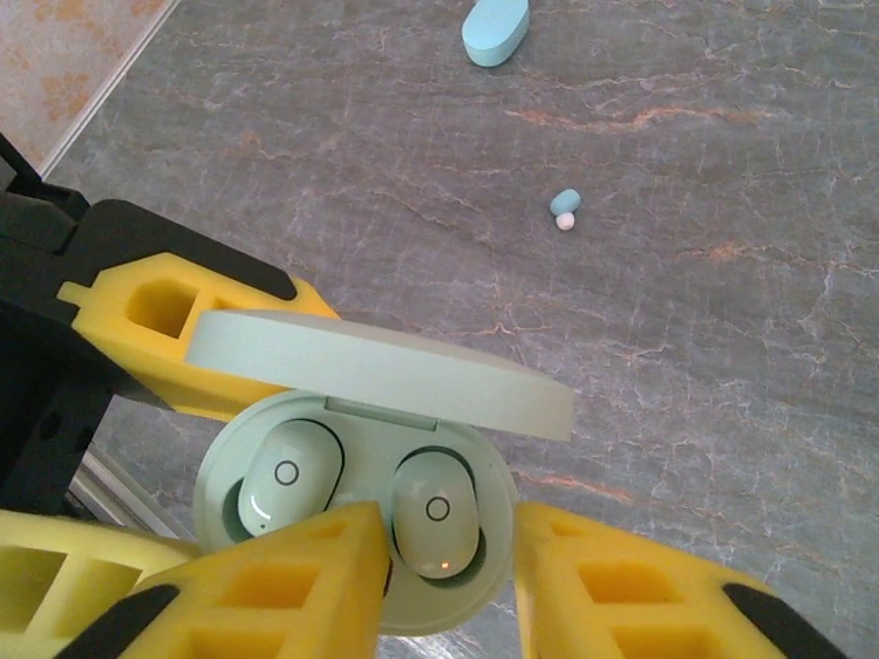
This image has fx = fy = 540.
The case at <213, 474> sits 1.7 in from the gripper's fingertips.
